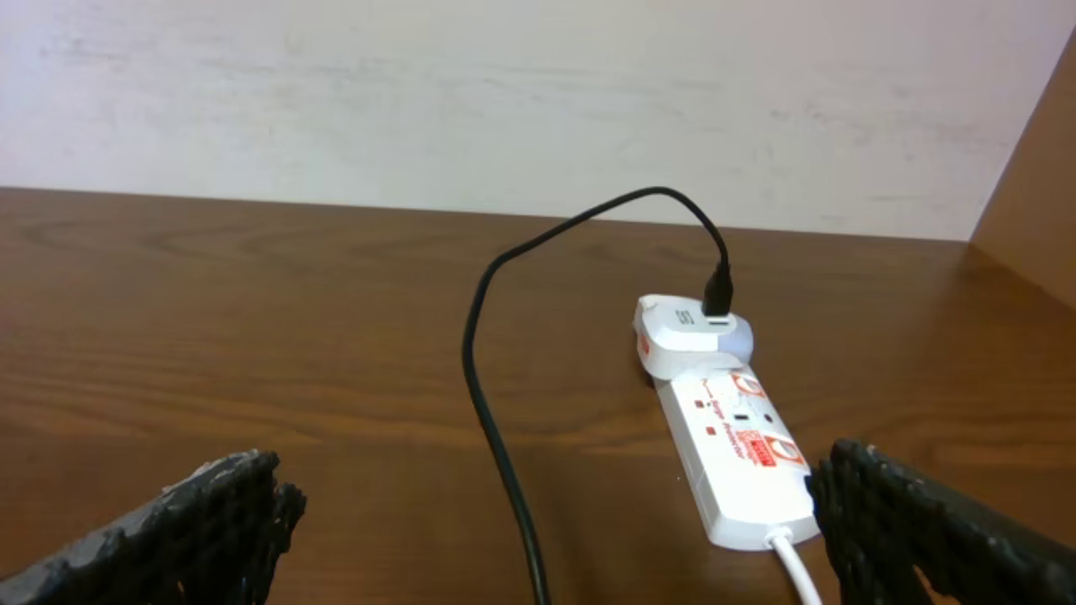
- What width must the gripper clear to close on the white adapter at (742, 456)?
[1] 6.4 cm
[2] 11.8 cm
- 1
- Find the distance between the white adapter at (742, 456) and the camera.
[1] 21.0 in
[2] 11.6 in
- 2
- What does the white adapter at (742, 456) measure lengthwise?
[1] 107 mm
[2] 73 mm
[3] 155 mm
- 3
